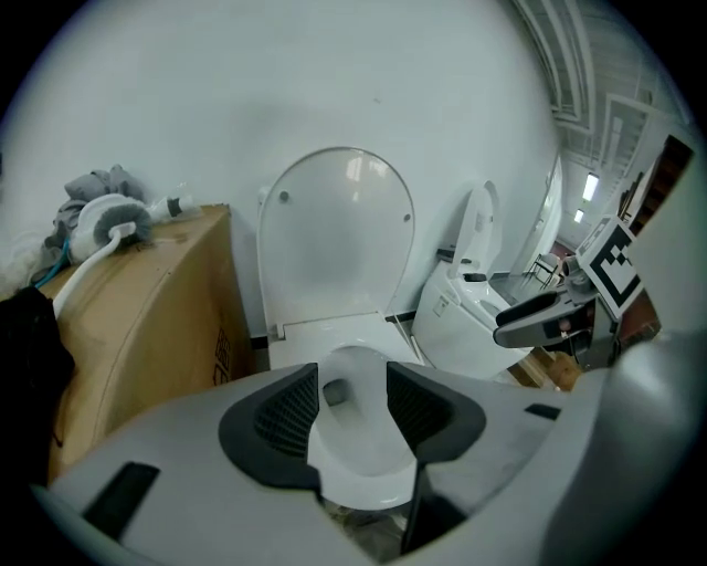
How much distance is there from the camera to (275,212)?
0.26 meters

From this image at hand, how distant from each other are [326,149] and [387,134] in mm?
358

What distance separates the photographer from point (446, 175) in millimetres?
614

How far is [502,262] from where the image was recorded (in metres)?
1.50

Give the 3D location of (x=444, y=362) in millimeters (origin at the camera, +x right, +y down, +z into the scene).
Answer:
(513, 443, 805)

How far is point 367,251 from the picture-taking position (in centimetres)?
37.7

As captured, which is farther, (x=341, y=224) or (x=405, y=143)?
(x=405, y=143)

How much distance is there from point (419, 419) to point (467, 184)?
101.7cm

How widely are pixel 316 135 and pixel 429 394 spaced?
0.57 m

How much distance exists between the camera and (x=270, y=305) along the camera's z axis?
33.6 cm

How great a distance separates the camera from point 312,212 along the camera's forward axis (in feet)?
0.94

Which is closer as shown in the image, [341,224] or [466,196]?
[341,224]

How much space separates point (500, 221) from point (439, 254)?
0.47 metres

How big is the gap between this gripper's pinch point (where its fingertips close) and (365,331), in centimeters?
33.9

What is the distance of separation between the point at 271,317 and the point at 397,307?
81.1 centimetres

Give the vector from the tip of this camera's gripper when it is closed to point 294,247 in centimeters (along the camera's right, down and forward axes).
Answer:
(-11.7, -12.0, 19.3)

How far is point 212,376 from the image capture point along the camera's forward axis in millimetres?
212

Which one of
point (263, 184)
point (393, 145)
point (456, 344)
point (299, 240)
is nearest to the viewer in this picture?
point (299, 240)

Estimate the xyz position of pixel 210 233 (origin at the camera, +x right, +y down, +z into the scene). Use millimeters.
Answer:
(-269, -92, 255)

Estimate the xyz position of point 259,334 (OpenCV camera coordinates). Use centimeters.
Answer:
(-42.0, 23.6, 68.1)

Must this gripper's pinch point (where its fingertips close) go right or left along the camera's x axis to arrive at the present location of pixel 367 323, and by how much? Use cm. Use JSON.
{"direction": "right", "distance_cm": 3.5}

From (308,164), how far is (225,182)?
0.29 metres

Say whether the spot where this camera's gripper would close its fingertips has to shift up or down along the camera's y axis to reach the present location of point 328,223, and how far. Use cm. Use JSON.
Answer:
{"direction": "up", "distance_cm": 16.6}

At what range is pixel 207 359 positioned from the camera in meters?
0.21

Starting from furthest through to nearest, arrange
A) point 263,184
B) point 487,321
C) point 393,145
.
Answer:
point 487,321, point 393,145, point 263,184

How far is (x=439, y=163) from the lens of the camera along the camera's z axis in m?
0.57

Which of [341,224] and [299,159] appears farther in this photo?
[341,224]
